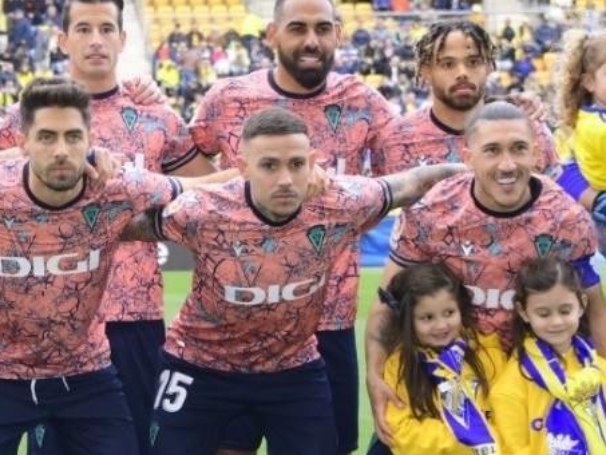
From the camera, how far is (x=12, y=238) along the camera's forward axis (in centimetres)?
626

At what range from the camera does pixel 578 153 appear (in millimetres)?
6697

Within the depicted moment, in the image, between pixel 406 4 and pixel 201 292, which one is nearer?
pixel 201 292

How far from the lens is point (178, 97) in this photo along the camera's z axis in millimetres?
32054

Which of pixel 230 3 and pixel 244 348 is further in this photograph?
pixel 230 3

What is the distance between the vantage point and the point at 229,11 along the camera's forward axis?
1423 inches

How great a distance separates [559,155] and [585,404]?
1518mm

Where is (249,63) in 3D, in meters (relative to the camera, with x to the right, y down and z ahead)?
(-1.00, -3.06, 33.24)

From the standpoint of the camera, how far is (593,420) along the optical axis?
6.10m

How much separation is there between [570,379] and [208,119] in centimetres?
202

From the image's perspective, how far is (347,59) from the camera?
3345 centimetres

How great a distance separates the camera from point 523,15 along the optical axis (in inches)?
1468

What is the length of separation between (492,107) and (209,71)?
26.9 m

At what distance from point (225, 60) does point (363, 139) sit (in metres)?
26.1

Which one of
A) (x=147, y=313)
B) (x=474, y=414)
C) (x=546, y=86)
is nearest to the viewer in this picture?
(x=474, y=414)

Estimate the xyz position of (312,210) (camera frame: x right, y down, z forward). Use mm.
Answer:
(33, -60, 6425)

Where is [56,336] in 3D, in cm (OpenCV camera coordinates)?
(-89, 40, 643)

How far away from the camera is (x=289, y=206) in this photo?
6308 millimetres

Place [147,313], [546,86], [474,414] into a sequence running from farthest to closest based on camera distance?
1. [546,86]
2. [147,313]
3. [474,414]

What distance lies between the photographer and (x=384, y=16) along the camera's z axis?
35930mm

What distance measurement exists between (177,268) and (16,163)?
17.5m

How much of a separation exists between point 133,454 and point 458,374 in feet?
3.97

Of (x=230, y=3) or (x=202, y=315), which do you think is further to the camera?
(x=230, y=3)
